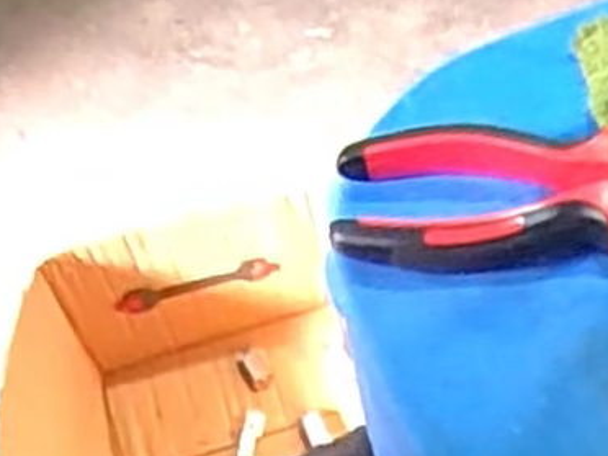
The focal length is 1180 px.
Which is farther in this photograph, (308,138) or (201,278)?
(308,138)

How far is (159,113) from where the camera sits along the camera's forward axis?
4.543 ft

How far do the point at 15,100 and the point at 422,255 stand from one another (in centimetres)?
109.3

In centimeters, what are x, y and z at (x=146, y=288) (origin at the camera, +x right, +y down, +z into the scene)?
(-13.9, 5.5, 109.3)

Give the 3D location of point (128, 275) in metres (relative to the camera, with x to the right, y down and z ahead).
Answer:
(-0.152, 0.042, 1.075)

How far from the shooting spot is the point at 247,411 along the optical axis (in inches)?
43.58

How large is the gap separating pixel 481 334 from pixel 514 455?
0.05m

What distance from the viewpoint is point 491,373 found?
0.37 meters

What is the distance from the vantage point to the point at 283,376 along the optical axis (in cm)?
116.8

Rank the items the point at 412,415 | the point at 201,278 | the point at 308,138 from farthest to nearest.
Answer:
the point at 308,138
the point at 201,278
the point at 412,415

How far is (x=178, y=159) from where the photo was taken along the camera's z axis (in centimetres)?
137.9

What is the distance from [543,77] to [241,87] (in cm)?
97.9

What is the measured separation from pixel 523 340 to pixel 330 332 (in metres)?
0.78

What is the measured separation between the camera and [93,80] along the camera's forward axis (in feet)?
4.67

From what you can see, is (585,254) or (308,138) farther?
(308,138)

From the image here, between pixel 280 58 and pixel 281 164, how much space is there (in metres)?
0.15

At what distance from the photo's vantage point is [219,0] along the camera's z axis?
4.893ft

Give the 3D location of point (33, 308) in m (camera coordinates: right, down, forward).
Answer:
(-0.220, 0.067, 1.018)

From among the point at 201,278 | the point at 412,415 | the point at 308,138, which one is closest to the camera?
the point at 412,415

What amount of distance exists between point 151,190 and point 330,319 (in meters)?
0.33

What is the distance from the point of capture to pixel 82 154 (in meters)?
1.39

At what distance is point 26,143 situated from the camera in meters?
1.38
